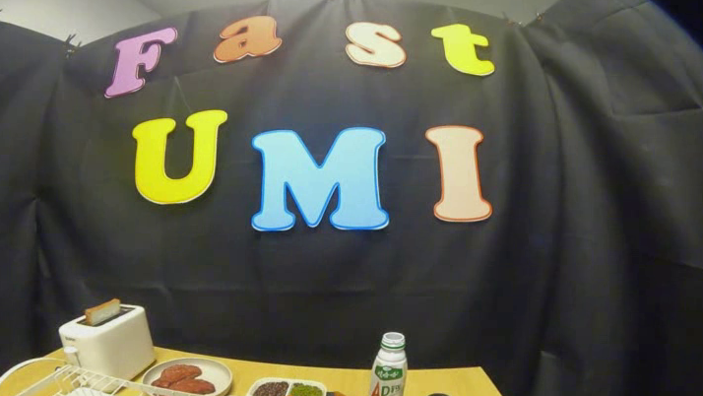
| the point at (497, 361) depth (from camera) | 76 centimetres |
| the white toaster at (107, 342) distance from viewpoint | 44 centimetres |
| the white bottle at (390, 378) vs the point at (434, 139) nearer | The white bottle at (390, 378) |
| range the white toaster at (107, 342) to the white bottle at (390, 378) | 55 centimetres |
